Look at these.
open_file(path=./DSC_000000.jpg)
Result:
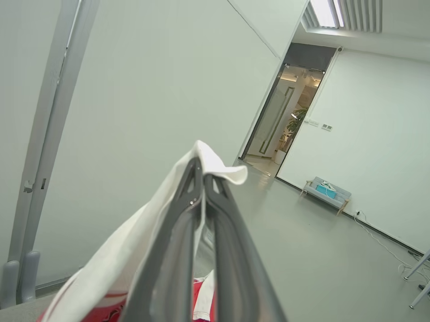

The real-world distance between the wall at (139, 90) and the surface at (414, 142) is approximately 342 centimetres.
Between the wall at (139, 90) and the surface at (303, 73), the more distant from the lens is the surface at (303, 73).
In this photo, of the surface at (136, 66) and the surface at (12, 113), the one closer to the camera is the surface at (12, 113).
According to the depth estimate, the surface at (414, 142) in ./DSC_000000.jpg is 280 centimetres from the camera.
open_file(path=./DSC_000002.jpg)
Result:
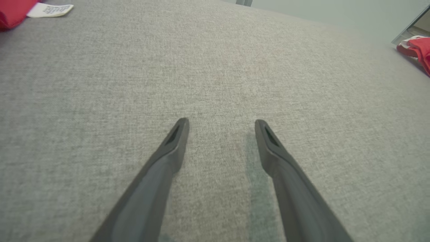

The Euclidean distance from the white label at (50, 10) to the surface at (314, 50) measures 29 centimetres.
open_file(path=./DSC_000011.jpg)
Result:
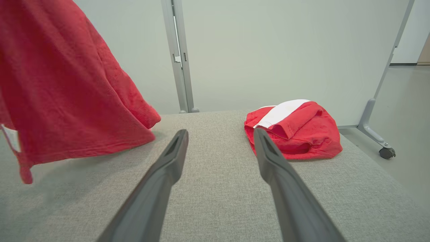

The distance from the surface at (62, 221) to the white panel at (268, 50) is 78 centimetres.
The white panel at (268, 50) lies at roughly 70 centimetres from the camera.
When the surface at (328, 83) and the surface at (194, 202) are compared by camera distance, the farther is the surface at (328, 83).
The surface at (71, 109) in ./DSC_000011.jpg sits 24 centimetres from the camera.
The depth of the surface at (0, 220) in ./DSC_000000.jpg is 50 centimetres.
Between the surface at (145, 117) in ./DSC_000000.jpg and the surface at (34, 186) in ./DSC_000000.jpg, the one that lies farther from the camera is the surface at (145, 117) in ./DSC_000000.jpg.
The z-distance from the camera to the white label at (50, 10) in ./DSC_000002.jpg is 14 centimetres.
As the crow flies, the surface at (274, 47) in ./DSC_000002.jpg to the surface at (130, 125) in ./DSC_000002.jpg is 17 centimetres.
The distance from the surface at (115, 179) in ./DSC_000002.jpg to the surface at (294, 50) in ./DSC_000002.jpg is 21 centimetres.
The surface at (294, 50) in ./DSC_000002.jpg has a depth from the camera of 19 centimetres.
